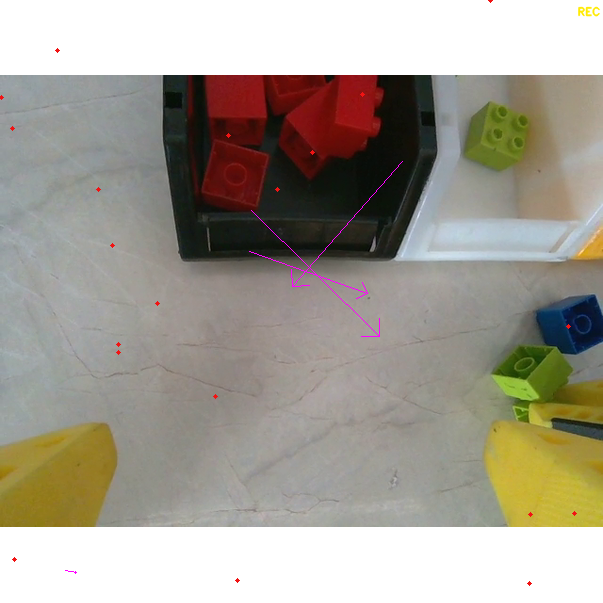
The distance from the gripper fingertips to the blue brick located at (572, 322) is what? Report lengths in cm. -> 23.7
